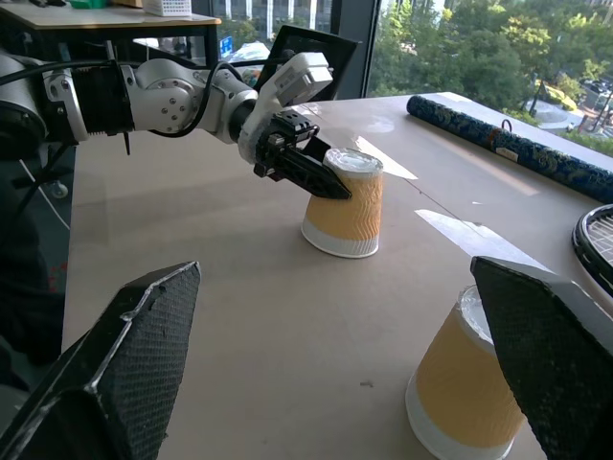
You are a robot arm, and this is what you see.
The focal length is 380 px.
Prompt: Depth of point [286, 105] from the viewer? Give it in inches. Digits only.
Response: 13.7

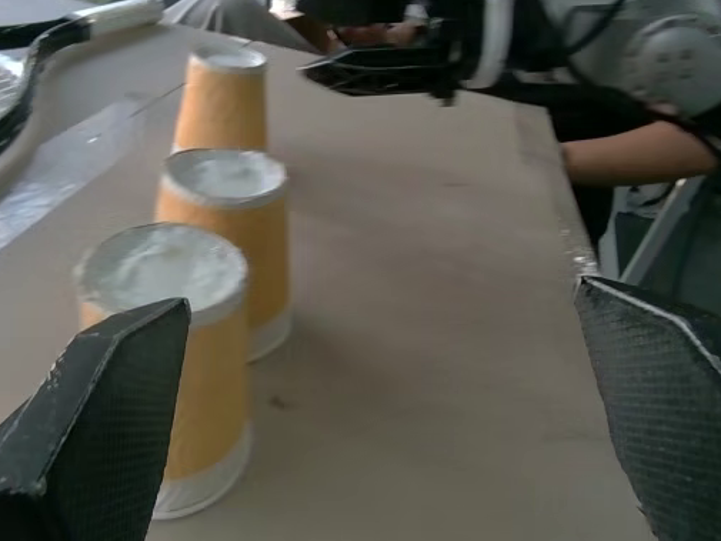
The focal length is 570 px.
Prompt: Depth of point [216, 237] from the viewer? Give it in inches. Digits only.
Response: 7.7

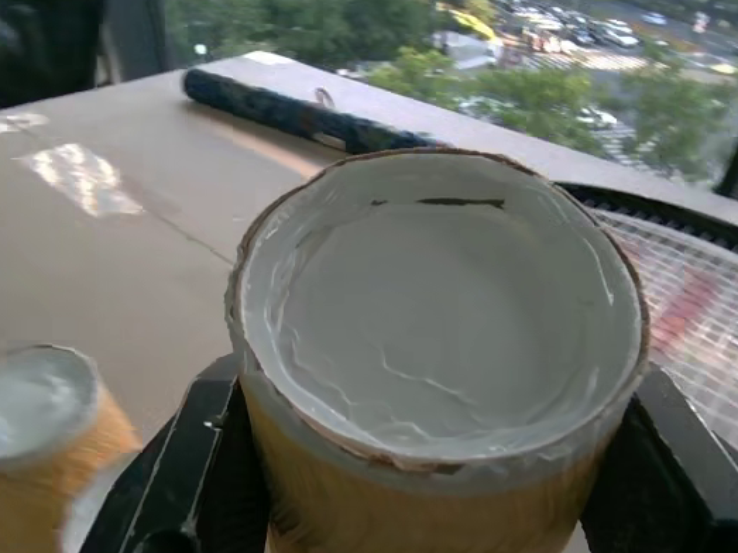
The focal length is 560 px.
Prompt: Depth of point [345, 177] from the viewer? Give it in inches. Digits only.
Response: 3.0

